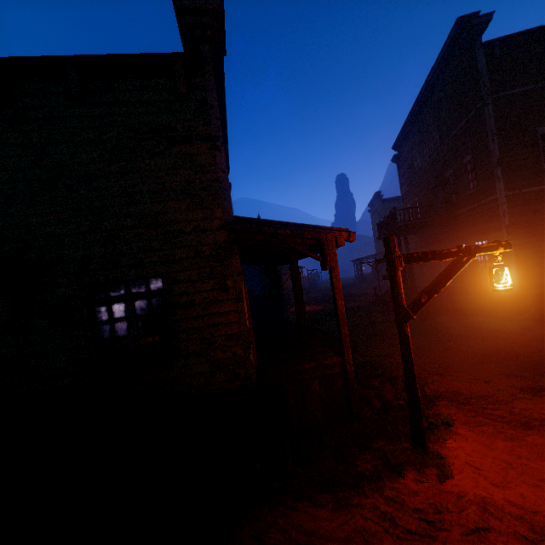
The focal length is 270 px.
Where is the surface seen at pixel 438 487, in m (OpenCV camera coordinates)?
(2.18, 2.82, 3.57)

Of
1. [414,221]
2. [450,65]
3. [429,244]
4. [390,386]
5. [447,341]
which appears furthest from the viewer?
[414,221]

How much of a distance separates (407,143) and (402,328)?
22143mm

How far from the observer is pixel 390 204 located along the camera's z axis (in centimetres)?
3834

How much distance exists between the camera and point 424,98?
54.9 ft

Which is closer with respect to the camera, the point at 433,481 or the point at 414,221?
the point at 433,481

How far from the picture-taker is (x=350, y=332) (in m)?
12.3

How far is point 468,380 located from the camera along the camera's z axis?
6.33 meters

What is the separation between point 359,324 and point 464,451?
9.71 m

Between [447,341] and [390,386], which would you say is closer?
[390,386]

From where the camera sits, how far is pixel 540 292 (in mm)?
11008

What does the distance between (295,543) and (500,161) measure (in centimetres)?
1427

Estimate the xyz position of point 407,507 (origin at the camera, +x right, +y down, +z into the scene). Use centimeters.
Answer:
(166, 289, 336)

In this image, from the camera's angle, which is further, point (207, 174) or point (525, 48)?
point (525, 48)

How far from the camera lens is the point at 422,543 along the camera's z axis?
2900 mm

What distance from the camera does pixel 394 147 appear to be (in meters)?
24.0

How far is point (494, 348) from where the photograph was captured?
8031 millimetres

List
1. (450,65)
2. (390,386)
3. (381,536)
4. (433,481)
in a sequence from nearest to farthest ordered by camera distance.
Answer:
(381,536) → (433,481) → (390,386) → (450,65)

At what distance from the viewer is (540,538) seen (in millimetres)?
2775

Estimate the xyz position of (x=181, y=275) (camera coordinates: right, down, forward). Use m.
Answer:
(-1.65, 0.05, 4.95)

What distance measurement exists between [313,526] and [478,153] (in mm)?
15068

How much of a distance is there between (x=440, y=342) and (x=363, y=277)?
30863mm

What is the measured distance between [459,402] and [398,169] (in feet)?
77.7
